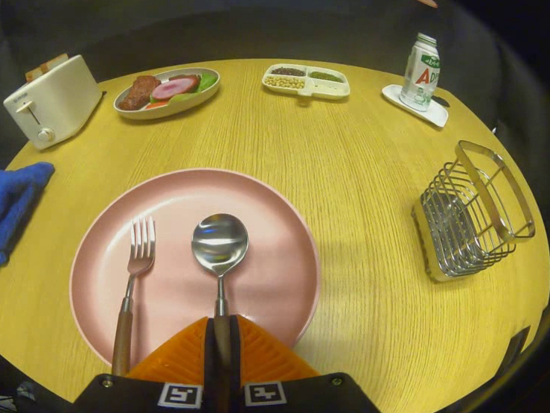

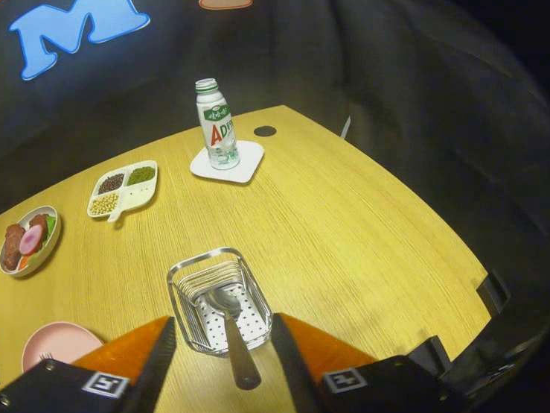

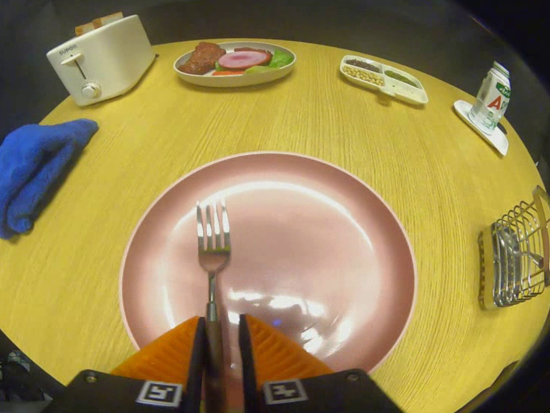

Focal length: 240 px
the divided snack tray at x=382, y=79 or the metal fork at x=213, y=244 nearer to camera The metal fork.
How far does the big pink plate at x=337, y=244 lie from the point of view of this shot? About 6.9 in.
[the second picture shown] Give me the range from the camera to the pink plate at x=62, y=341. About 7.2 in.
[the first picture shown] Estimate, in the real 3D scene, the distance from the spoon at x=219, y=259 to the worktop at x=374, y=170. About 8.1 in.
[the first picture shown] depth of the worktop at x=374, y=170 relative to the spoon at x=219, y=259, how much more About 3.8 in.
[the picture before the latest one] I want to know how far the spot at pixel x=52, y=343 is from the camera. About 6.9 in.
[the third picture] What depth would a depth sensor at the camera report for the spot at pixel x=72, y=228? About 7.1 in.
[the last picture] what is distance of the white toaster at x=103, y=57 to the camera About 8.9 in.
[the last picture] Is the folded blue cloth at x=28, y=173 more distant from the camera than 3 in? Yes.
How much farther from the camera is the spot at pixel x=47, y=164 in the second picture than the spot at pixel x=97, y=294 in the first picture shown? 12.2 in.
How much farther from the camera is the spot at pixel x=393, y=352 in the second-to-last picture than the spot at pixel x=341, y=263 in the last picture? 1.4 in.
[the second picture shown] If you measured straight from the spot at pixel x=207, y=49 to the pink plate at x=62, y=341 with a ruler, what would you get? About 29.9 in.
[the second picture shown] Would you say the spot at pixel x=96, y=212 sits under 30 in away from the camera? Yes.
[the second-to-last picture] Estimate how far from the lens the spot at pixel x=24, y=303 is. About 8.9 in.
